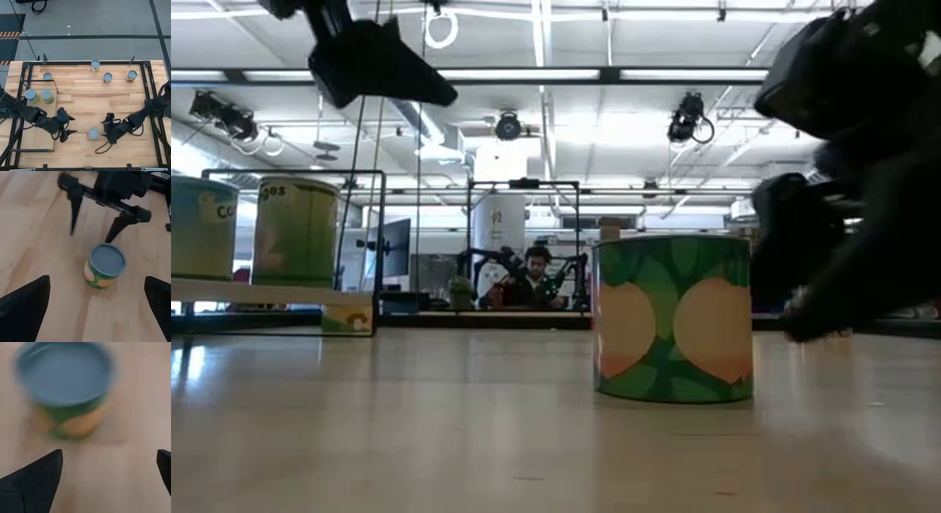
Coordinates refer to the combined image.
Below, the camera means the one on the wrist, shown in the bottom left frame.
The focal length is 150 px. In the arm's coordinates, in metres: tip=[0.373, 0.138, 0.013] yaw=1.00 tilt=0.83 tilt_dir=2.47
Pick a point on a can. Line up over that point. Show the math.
Can: pixel (65, 384)
Going straight down, the gripper lands at: (106, 464)
Gap right in the image ≈ -0.034 m
Gap up in the image ≈ 0.040 m
Image right, in the arm's axes = (cos(yaw), sin(yaw)) = (cos(1.00), sin(1.00)) = (0.540, 0.841)
Image up, in the arm's axes = (-sin(yaw), cos(yaw)) = (-0.841, 0.540)
Move = gap right × image right + gap up × image up = -0.034 × (0.540, 0.841) + 0.040 × (-0.841, 0.540) = (-0.052, -0.007) m
Goal = tip + move = (0.373, 0.138) + (-0.052, -0.007) = (0.321, 0.131) m
Length of the move = √((-0.052)² + (-0.007)²) = 0.052 m
Lined up before moving (within 0.02 m)? 0.052 ≥ 0.02, so no
